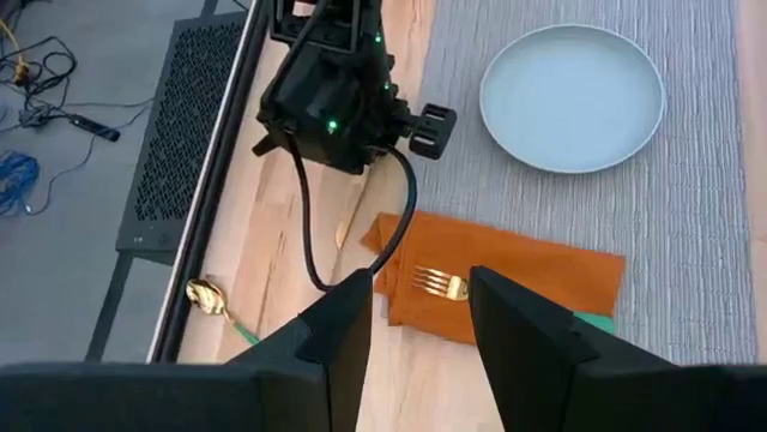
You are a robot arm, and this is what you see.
how much sideways and how much vertical for the gripper to target the gold utensil at [206, 295]
(A) left 23.0 centimetres, then down 19.2 centimetres (B) left 23.0 centimetres, then up 19.2 centimetres (C) right 23.0 centimetres, then down 19.2 centimetres (D) right 23.0 centimetres, then up 19.2 centimetres
Answer: (A) left 23.0 centimetres, then down 19.2 centimetres
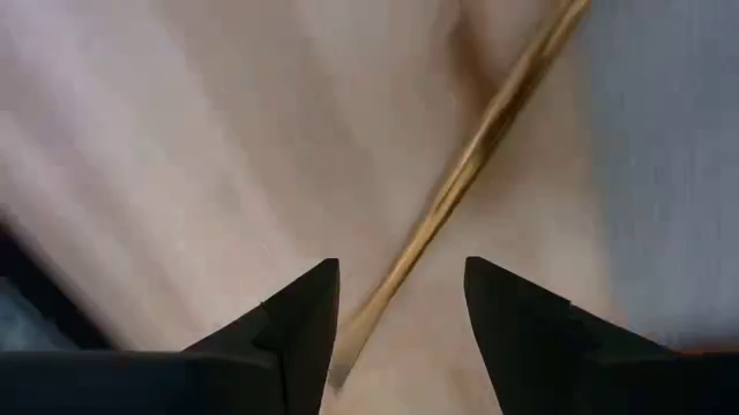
how much sideways and how much vertical for the gripper to target the slim gold utensil at [532, 65]
(A) left 3.0 centimetres, then up 5.8 centimetres (B) left 3.0 centimetres, then down 5.8 centimetres (C) right 3.0 centimetres, then up 5.8 centimetres (D) right 3.0 centimetres, then down 5.8 centimetres
Answer: (C) right 3.0 centimetres, then up 5.8 centimetres
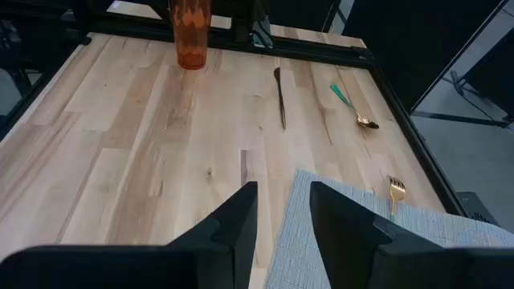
how much sideways and how much vertical for the gripper to target the placemat at [454, 231]
(A) right 30.1 centimetres, then up 21.5 centimetres (B) right 30.1 centimetres, then down 21.5 centimetres (C) left 30.1 centimetres, then down 21.5 centimetres (D) left 30.1 centimetres, then up 21.5 centimetres
Answer: (B) right 30.1 centimetres, then down 21.5 centimetres
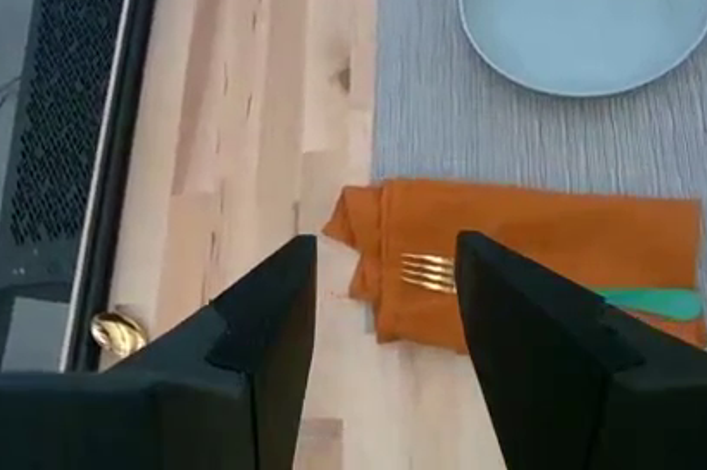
how much sideways and how much vertical for the gripper to target the green handle at [675, 305]
(A) left 21.8 centimetres, then down 16.2 centimetres (B) right 21.8 centimetres, then up 16.2 centimetres (C) left 21.8 centimetres, then up 16.2 centimetres (D) right 21.8 centimetres, then down 16.2 centimetres
Answer: (D) right 21.8 centimetres, then down 16.2 centimetres
